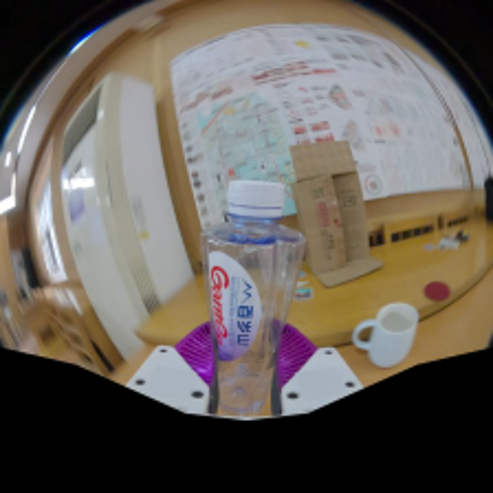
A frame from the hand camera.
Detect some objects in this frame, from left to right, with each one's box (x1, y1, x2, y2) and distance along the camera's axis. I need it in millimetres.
- white air conditioner: [62, 73, 194, 359]; 544 mm
- brown cardboard box: [291, 141, 383, 286]; 515 mm

